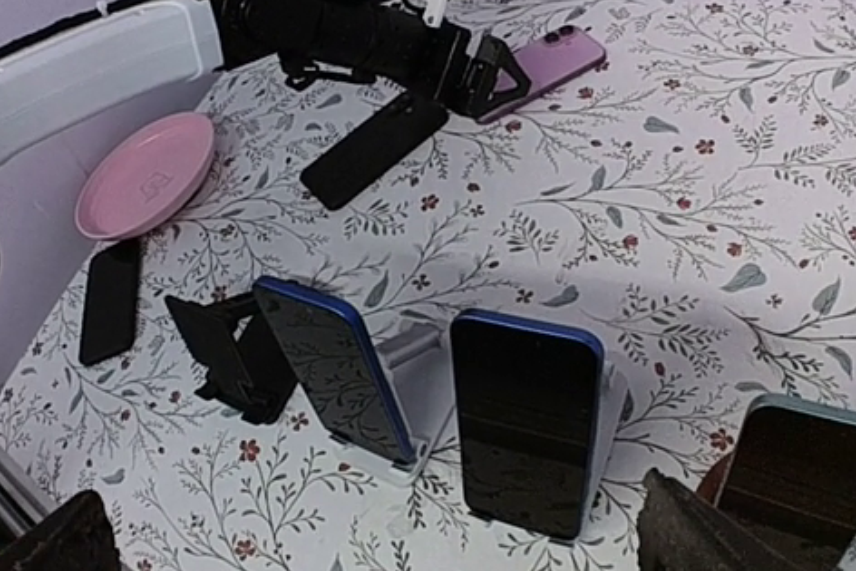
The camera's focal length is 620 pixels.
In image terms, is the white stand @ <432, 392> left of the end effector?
No
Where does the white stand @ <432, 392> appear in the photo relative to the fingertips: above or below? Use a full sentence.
The white stand @ <432, 392> appears above the fingertips in the photo.
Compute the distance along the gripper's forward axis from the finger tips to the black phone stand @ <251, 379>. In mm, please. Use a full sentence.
Along the gripper's pointing direction, the black phone stand @ <251, 379> lies ahead of the fingertips by 266 mm.
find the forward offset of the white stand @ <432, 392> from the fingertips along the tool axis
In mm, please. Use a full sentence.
Ignoring sideways offset, the white stand @ <432, 392> is ahead of the fingertips along the gripper's axis by 255 mm.
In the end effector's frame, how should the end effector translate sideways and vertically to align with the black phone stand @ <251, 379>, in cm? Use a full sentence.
The sideways and vertical offset from the gripper's axis to the black phone stand @ <251, 379> is 8.3 cm to the left and 19.7 cm down.
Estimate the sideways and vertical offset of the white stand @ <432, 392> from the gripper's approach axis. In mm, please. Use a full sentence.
The sideways and vertical offset from the gripper's axis to the white stand @ <432, 392> is 43 mm to the right and 197 mm down.
